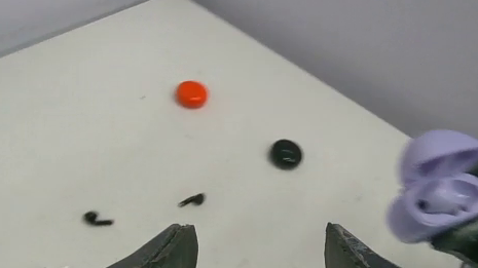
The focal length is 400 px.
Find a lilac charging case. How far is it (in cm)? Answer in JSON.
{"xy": [440, 197], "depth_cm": 16.6}
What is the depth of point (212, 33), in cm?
75.0
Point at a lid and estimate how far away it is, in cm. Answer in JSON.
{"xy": [440, 153], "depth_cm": 16.4}
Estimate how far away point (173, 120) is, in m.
0.589
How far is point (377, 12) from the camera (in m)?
0.662
